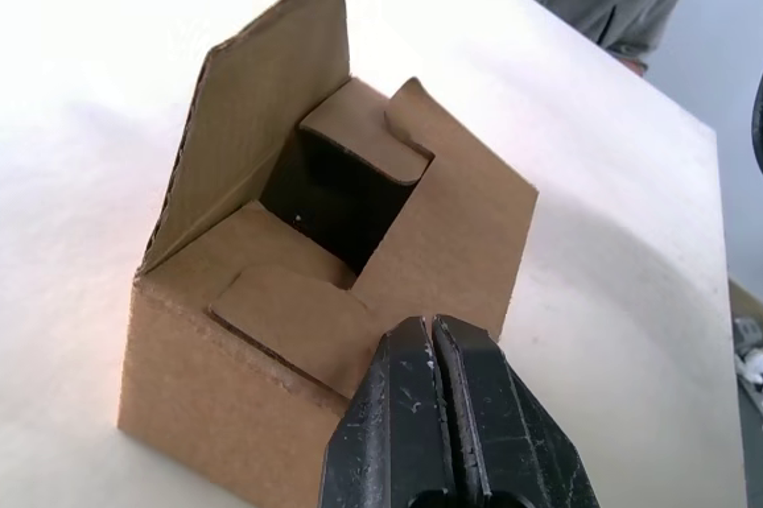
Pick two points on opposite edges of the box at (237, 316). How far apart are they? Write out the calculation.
Actual span ≈ 12.2 cm
Edge pixels: (129, 432), (437, 104)
Span in the image = sqrt((437 - 129)^2 + (432 - 104)^2) = 450 px
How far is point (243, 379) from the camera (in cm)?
9.4
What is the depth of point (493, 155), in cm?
15.7
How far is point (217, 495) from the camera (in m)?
0.12
